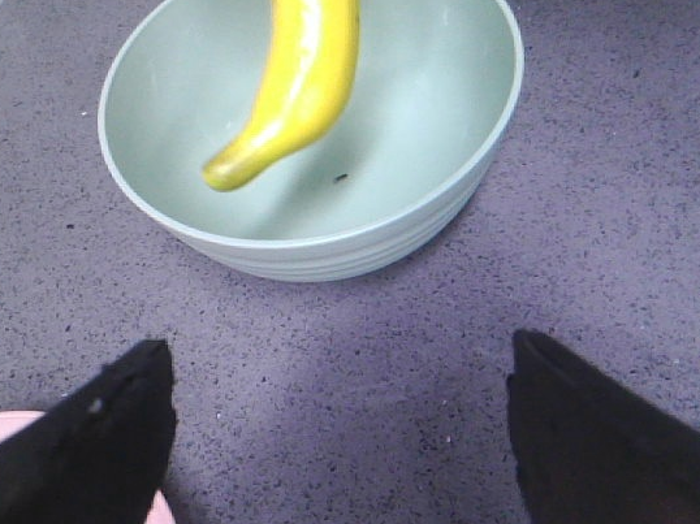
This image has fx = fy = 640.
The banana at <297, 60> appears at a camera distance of 9.1 inches.
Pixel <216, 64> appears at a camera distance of 14.1 inches.
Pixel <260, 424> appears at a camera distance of 12.0 inches.
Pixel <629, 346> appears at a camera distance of 11.9 inches.
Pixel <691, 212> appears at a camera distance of 13.1 inches.
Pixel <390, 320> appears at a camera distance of 12.7 inches.
